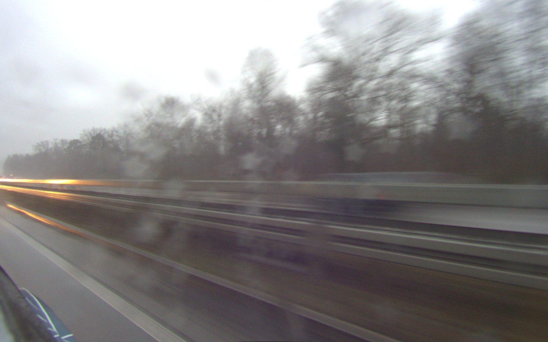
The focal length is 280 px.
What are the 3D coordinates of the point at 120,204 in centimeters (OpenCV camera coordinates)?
(-401, 91, 767)

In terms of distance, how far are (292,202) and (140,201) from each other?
5.43 metres

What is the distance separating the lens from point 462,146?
24407mm

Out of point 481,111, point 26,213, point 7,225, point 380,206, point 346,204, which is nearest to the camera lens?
point 380,206

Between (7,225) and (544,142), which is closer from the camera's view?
(7,225)

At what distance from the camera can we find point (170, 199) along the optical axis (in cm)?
725

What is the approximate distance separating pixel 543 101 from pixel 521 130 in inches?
353

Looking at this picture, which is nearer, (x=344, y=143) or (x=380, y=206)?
(x=380, y=206)

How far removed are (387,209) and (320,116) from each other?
1356 inches

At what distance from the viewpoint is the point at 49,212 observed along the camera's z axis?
10902 millimetres

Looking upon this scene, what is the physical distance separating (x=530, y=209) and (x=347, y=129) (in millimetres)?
33308

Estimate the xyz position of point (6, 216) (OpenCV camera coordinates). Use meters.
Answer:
(-10.41, 1.80, 11.27)

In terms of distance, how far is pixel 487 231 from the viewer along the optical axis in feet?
10.4

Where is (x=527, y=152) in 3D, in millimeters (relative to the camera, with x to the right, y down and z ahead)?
(22958, -1513, 25385)

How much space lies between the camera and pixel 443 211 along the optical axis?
3.06 m

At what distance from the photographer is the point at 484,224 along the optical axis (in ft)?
10.0

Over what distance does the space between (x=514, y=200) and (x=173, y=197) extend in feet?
21.5

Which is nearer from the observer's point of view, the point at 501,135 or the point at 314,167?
the point at 314,167

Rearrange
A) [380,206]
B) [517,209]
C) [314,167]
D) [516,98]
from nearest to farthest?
[517,209], [380,206], [314,167], [516,98]

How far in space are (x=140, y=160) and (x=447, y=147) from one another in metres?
60.0

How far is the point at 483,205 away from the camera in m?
2.65

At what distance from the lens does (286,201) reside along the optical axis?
414 cm

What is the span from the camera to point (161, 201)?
7.73 m
